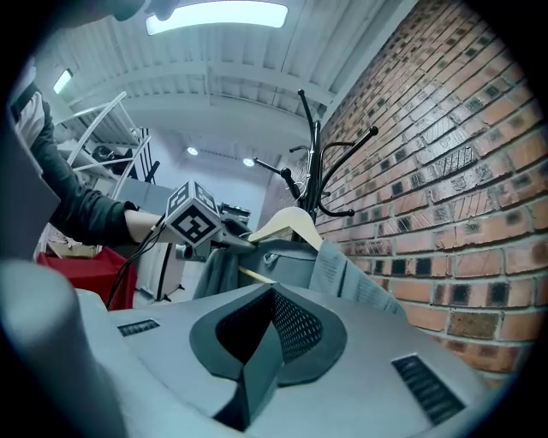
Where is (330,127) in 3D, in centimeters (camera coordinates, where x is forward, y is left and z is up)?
(99.9, -52.7, 82.4)

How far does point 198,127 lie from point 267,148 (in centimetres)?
112.7

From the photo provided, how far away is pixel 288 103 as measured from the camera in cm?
137.6

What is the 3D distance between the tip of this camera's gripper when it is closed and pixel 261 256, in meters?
0.176

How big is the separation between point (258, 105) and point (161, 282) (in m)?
3.224

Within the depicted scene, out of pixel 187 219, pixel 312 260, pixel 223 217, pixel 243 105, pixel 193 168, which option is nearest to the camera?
pixel 187 219

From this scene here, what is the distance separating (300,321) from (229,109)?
2021 millimetres

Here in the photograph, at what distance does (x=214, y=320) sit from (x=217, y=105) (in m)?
2.094

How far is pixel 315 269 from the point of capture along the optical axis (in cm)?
18.6

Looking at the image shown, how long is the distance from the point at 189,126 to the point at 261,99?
115.5cm

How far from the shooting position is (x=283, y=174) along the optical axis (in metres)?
0.249

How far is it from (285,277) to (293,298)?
0.492ft

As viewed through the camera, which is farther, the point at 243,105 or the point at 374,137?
the point at 243,105

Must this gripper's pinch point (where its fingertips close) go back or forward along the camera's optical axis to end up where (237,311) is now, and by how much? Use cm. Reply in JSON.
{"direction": "back", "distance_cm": 3.9}

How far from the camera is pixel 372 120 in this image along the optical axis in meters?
0.478

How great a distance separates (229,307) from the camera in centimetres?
6.9

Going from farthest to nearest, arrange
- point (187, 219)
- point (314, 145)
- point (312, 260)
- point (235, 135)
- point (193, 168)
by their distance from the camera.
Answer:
point (193, 168)
point (235, 135)
point (314, 145)
point (312, 260)
point (187, 219)

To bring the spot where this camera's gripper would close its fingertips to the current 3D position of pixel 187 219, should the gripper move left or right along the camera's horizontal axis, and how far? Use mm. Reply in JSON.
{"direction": "left", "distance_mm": 110}

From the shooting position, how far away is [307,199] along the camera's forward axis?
334 mm

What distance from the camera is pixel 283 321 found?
8.3 centimetres

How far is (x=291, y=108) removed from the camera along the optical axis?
1.426m

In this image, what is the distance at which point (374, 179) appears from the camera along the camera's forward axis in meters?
0.441

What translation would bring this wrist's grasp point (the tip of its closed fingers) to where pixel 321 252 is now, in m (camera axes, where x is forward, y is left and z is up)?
(0.085, -0.083, -0.004)

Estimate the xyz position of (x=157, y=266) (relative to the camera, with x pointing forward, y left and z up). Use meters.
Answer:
(1.717, 2.003, -0.869)

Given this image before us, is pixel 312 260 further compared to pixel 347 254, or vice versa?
pixel 347 254

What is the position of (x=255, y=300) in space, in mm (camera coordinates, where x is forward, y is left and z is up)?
(84, 13, -61)

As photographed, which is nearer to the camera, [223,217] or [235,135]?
[223,217]
